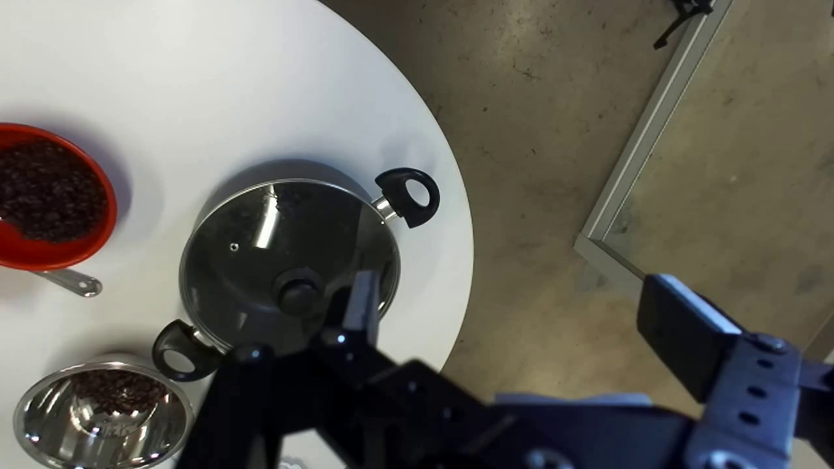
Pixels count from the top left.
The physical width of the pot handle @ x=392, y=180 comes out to 5.7 centimetres.
